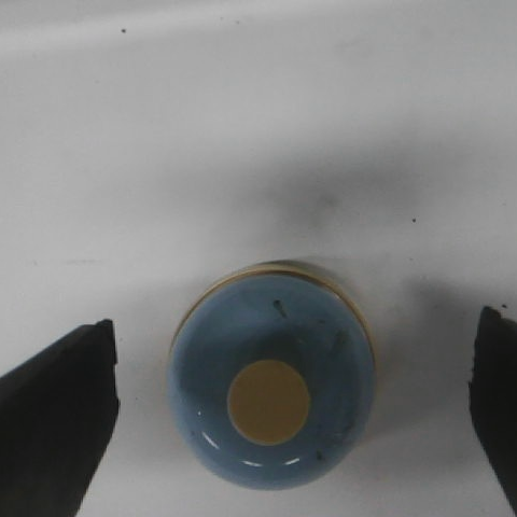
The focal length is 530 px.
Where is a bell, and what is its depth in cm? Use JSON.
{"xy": [270, 390], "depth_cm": 13.3}
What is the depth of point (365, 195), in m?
0.177
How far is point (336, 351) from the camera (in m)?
0.142
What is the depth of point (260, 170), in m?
0.178
